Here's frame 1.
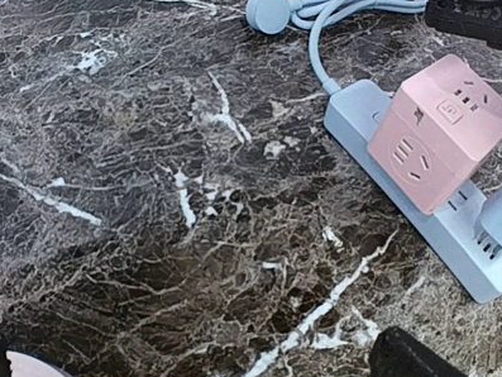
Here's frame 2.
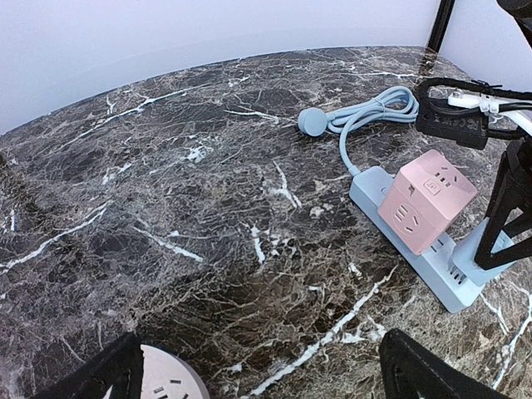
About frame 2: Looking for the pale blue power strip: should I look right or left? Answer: right
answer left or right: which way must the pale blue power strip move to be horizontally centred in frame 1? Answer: left
